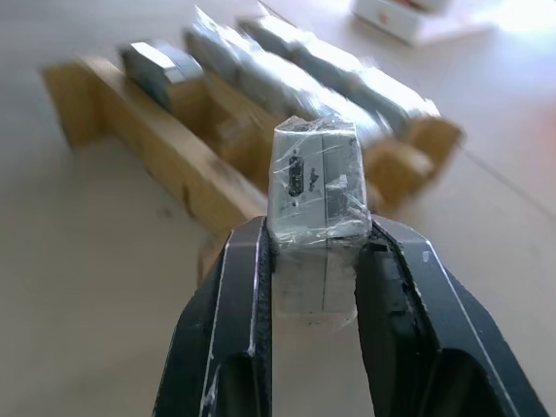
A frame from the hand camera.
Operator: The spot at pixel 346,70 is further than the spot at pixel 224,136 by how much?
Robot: Around 1.8 in.
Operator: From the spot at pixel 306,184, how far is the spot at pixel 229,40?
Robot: Around 6.5 in.
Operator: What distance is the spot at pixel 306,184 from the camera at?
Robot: Around 3.8 in.
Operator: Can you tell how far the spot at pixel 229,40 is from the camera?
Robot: Around 8.9 in.
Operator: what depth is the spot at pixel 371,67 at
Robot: Around 9.1 in.
